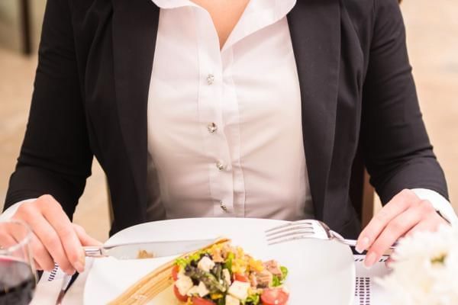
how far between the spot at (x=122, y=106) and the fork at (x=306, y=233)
1.0 ft
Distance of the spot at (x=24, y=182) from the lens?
5.1 ft
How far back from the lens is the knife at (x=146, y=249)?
4.6 ft
